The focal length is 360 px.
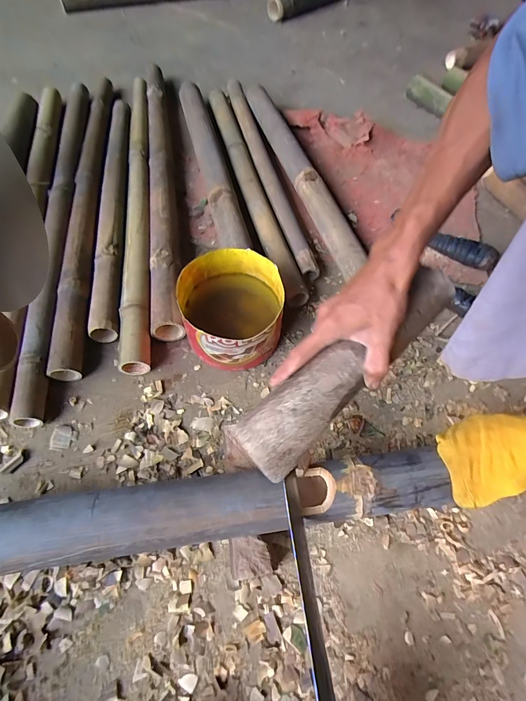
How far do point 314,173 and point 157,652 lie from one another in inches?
28.84

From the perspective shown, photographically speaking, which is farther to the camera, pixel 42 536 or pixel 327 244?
pixel 327 244

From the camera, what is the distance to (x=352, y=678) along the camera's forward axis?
35.7 cm

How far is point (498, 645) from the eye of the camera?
0.376m

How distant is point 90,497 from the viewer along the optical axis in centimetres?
35.5

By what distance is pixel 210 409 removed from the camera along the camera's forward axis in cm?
49.8

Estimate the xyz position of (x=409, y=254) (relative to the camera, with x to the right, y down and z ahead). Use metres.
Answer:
(0.127, -0.083, 0.310)

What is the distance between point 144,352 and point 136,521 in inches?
9.11

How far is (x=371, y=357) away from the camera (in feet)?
1.071

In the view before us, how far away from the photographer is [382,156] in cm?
77.0

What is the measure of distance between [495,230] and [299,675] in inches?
31.43

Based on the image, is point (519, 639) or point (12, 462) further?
point (12, 462)

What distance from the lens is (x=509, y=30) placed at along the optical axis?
0.891 feet

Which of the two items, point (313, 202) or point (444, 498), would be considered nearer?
point (444, 498)

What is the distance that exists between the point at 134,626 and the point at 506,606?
1.319 ft

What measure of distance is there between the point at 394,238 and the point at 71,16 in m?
1.561

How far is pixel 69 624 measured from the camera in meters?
0.368

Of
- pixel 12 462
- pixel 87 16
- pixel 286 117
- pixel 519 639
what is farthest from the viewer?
pixel 87 16

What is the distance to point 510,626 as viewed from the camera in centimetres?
38.6

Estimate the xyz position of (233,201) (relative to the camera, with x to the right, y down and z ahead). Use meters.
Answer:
(-0.052, -0.266, 0.637)

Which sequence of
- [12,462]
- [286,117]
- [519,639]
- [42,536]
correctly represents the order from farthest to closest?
[286,117] → [12,462] → [519,639] → [42,536]

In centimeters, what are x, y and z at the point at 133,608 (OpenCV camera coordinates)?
(-13.7, 27.5, 38.0)

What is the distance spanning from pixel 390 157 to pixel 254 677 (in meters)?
0.895
